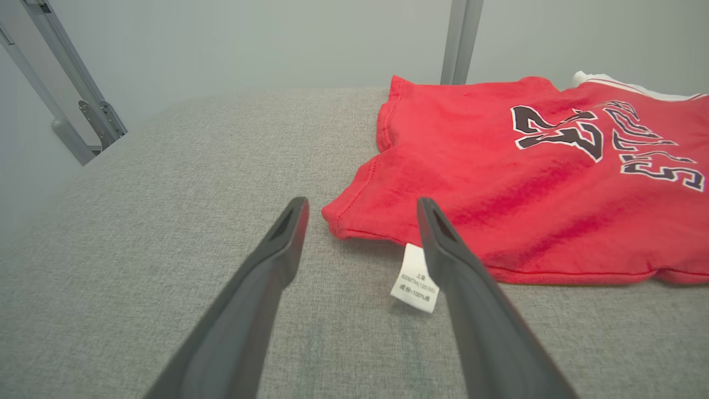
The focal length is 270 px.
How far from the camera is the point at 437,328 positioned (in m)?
0.146

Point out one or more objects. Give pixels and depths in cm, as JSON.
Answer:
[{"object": "hinged metal strut", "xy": [83, 110], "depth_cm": 73.0}]

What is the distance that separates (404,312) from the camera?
152mm

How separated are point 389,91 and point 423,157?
0.215m

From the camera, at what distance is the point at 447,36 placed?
24.91 inches

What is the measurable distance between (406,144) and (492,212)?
7.9 centimetres

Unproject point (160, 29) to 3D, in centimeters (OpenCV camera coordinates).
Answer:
(-47.7, -40.2, 64.9)

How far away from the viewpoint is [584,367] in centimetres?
12.9

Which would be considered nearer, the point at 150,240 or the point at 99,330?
the point at 99,330

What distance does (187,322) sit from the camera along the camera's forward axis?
15.4 centimetres

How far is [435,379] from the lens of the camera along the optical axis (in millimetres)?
131

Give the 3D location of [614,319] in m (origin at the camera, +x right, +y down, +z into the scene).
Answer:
(0.143, 0.070, 0.141)

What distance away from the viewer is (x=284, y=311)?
156 mm

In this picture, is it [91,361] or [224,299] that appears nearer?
[224,299]

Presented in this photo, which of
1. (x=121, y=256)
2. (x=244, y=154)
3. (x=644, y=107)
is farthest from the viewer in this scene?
(x=644, y=107)

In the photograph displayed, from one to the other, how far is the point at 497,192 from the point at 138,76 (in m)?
0.938

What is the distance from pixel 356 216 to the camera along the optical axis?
0.550 ft

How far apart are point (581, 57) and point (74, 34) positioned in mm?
1290
